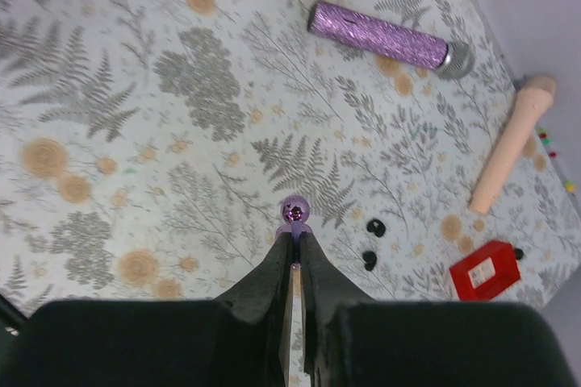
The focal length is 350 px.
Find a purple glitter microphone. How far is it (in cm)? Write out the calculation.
Location: (381, 36)
Opposite edges: (386, 56), (395, 24)
Span in the image = √((395 − 386)² + (56 − 24)²) = 33 px
Actual span ≈ 3.9 cm
Depth = focal length × actual span ÷ span in the image = 350 × 3.9 ÷ 33 = 41.4 cm
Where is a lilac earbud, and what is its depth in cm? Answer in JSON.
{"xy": [295, 213], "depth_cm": 16.1}
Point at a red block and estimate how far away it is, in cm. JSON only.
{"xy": [486, 270], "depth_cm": 54.0}
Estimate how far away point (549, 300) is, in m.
0.618
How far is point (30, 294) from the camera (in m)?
0.352
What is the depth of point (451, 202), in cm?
52.4
